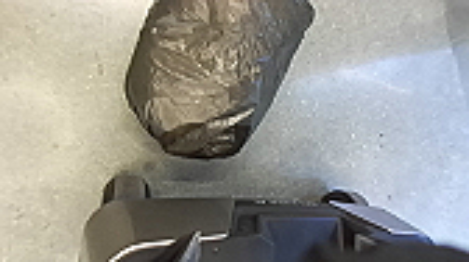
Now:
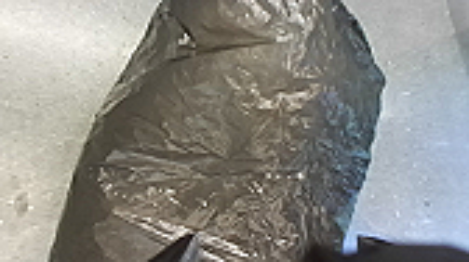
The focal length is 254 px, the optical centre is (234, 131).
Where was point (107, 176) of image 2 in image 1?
[157, 28]
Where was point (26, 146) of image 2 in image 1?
[103, 36]
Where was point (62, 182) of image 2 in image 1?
[123, 61]
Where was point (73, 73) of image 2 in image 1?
out of view
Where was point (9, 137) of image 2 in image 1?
[94, 29]
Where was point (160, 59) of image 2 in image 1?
out of view
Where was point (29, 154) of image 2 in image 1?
[104, 41]
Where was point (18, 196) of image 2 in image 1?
[98, 64]
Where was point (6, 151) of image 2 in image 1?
[93, 37]
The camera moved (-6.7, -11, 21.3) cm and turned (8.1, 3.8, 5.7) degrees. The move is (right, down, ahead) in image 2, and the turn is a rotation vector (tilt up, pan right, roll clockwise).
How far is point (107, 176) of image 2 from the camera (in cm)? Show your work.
In image 1: (157, 28)
Lens distortion: small
Without the rotation = (157, 28) rotated by (-8.1, -3.8, -5.7) degrees = (134, 75)
Disparity in y = 75 - 176 = -101 px
Pixels from centre = 75 - 131 = -56 px
Depth = (focal length * move down - pixels from centre * move ahead) / disparity = (254 * (-11) - (-56) * 21.3) / (-101) = (-2794 - (-1192.8)) / (-101) = -1601.2 / (-101) = 15.9 cm
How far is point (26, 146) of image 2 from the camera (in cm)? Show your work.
In image 1: (103, 36)
Lens distortion: small
Without the rotation = (103, 36) rotated by (-8.1, -3.8, -5.7) degrees = (79, 86)
Disparity in y = 86 - 146 = -60 px
Pixels from centre = 86 - 131 = -45 px
Depth = (focal length * move down - pixels from centre * move ahead) / disparity = (254 * (-11) - (-45) * 21.3) / (-60) = (-2794 - (-958.5)) / (-60) = -1835.5 / (-60) = 30.6 cm
